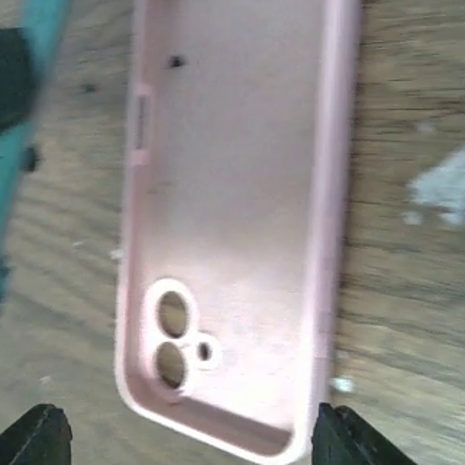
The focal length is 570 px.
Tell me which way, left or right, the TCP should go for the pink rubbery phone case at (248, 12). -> right
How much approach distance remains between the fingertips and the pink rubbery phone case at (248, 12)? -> approx. 11.7 cm
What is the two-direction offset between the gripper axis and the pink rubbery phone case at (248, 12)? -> right by 1.7 cm; up by 6.0 cm
